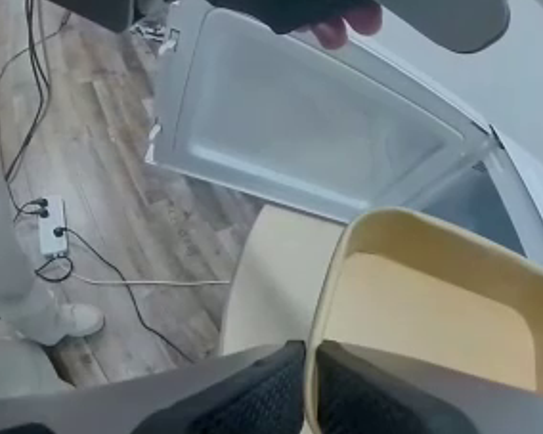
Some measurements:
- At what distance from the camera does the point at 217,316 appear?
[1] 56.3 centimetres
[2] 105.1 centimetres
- [2]
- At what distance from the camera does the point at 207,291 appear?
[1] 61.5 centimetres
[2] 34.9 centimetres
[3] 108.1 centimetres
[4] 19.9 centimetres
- [3]
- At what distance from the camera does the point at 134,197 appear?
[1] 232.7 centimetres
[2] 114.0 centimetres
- [2]
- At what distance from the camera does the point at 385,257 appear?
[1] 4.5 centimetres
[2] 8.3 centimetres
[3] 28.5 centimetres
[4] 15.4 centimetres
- [4]
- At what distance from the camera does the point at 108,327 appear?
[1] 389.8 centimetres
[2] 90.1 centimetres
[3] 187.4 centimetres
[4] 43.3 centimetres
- [2]
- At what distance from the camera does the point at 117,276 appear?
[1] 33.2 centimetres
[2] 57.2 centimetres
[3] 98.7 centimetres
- [3]
